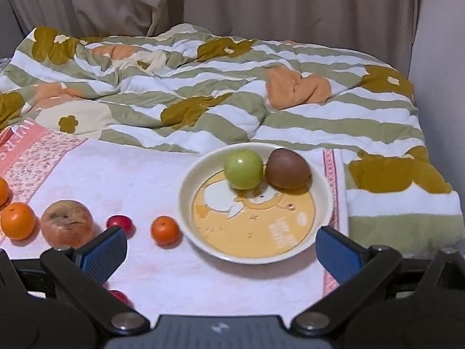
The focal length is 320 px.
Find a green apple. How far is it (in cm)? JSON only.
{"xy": [243, 169], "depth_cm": 41.1}
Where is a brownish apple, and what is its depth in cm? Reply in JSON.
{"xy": [66, 224], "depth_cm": 34.2}
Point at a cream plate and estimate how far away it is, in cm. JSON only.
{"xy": [321, 208], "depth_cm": 38.4}
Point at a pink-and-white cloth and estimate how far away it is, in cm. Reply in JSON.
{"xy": [130, 183], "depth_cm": 46.7}
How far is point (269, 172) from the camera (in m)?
0.42
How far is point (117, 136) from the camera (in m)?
0.87
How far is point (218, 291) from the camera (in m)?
0.33
